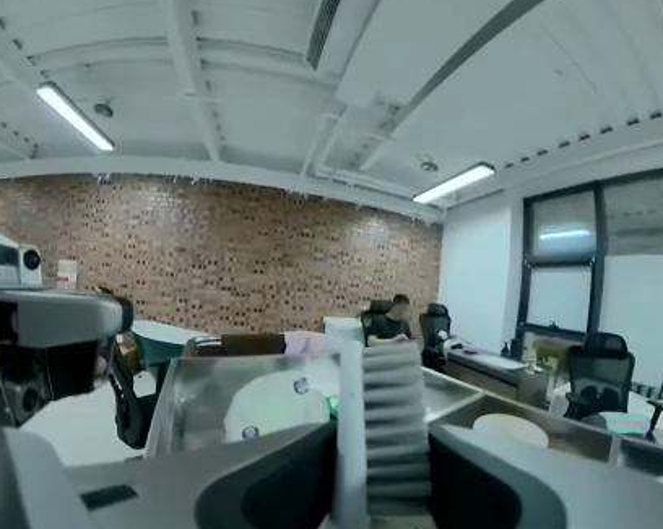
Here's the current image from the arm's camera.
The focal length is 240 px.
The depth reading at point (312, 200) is 3.74 metres.
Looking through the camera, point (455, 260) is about 3.63 metres away.
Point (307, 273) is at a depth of 3.67 metres.
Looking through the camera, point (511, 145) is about 2.23 metres away.
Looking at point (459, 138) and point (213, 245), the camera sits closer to point (459, 138).
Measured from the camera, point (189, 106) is 2.40 metres away.
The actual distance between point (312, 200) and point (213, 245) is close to 1.55 metres.
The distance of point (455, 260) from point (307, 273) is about 2.33 metres.
